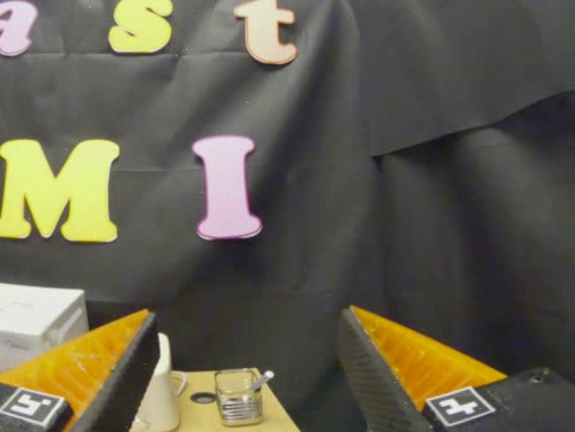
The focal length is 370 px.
Depth-wise, of point (42, 344) and point (499, 8), the nearer is point (42, 344).
Depth-wise, of point (552, 165) and point (159, 319), the nearer is point (552, 165).
Depth-wise, of point (372, 124) and point (224, 378), the nearer is point (224, 378).
The real-world distance between point (42, 344) and point (372, 124) is approximately 98.9 centimeters.
Point (224, 378) lies at a distance from point (159, 319) of about 32.0 centimeters.
In this image, the depth of point (195, 168) is roughly 95.6 centimeters.
As the crow flies, point (552, 165) to point (195, 168) is 84.6 centimeters.
